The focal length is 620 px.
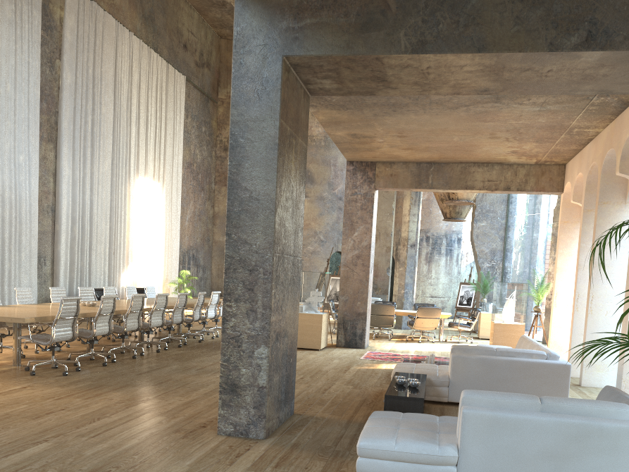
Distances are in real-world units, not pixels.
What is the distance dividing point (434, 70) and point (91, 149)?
14.5 metres

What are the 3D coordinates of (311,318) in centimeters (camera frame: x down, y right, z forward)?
(161, -6, 1209)

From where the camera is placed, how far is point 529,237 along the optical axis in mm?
45025

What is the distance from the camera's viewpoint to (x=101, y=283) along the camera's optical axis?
18400 mm

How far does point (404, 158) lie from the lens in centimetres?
1249

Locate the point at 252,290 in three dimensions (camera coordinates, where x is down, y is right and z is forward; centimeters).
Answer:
(47, -54, 535)

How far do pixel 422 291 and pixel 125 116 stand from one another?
43.7 feet

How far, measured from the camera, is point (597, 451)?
3.83 meters

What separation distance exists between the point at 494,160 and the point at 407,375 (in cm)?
646

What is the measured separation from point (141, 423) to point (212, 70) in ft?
78.2

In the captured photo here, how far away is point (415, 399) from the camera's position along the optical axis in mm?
5660

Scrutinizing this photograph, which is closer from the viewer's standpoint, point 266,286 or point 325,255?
point 266,286

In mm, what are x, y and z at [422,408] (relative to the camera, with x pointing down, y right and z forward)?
(1603, 1013, 5639)

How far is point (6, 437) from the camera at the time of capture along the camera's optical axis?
489 centimetres

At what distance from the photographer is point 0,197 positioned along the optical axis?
46.9ft

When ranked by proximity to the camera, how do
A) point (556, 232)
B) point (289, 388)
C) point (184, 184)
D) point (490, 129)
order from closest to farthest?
point (289, 388)
point (490, 129)
point (556, 232)
point (184, 184)

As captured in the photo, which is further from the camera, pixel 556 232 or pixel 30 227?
pixel 556 232

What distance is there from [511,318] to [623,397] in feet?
83.3

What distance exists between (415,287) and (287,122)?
18.5m

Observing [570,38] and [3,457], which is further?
[570,38]

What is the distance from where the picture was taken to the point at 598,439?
3.84 meters

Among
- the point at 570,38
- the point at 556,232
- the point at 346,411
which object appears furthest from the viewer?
the point at 556,232

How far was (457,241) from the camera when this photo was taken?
25926mm
